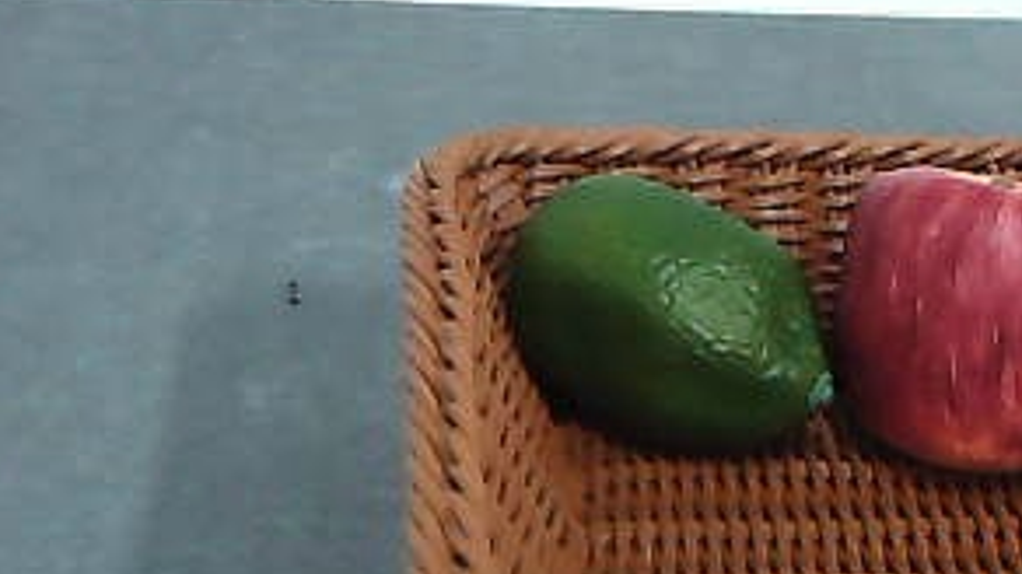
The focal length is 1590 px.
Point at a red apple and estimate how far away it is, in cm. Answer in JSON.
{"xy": [992, 295], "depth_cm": 34.2}
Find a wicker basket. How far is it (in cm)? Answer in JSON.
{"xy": [589, 568], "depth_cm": 33.9}
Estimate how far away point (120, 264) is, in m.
0.464
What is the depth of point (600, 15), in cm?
71.0
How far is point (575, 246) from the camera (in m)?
0.362
